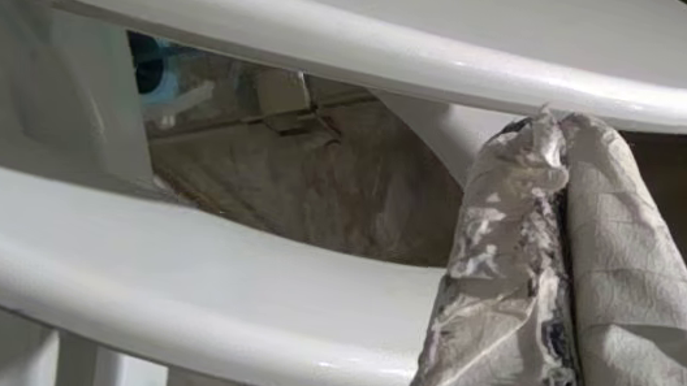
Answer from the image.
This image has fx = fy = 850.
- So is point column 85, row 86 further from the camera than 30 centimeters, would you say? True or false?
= True
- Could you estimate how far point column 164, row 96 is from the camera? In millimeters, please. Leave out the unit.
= 996
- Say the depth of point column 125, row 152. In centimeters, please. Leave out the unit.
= 62.9
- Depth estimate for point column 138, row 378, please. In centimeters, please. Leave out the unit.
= 59.6
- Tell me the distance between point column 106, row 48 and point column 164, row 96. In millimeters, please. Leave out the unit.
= 373
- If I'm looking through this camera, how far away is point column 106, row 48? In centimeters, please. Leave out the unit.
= 62.4
